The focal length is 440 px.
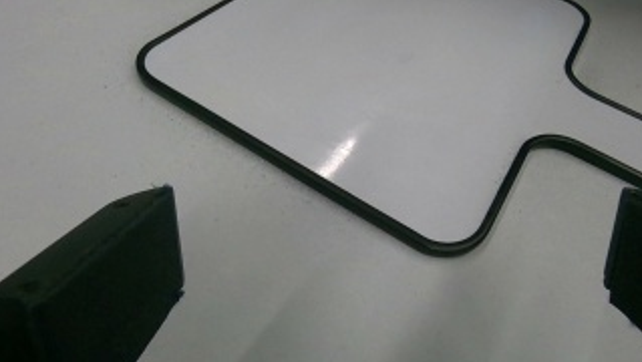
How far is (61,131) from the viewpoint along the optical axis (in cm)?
17.0

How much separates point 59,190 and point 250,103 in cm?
7.4

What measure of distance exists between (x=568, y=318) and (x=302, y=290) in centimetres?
8.6

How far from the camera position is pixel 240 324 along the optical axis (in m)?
0.130

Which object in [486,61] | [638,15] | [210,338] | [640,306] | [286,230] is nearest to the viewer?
[640,306]

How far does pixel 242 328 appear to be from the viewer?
0.425 ft

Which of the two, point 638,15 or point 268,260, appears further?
point 638,15

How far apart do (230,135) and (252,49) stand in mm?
53

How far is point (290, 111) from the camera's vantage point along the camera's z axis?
17.9 cm

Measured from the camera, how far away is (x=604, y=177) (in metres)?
0.171

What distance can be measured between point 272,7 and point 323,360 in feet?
0.566

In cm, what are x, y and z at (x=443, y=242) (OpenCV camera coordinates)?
(4.2, 2.1, 14.5)

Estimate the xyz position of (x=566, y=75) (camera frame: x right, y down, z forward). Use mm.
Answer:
(122, -53, 207)

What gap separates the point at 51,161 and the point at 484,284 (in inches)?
6.15

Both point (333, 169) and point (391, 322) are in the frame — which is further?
point (333, 169)

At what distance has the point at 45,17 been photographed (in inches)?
8.34

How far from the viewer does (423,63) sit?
0.667ft

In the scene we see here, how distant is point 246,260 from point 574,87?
17.3 centimetres

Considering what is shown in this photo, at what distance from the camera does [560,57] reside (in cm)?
21.6

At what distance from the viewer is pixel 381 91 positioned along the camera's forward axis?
19.0 centimetres

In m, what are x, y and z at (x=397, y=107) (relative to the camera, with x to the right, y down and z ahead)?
(0.033, -0.031, 0.184)

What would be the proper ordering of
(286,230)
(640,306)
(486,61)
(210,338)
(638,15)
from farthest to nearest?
(638,15) > (486,61) > (286,230) > (210,338) > (640,306)

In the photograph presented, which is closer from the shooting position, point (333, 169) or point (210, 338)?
point (210, 338)
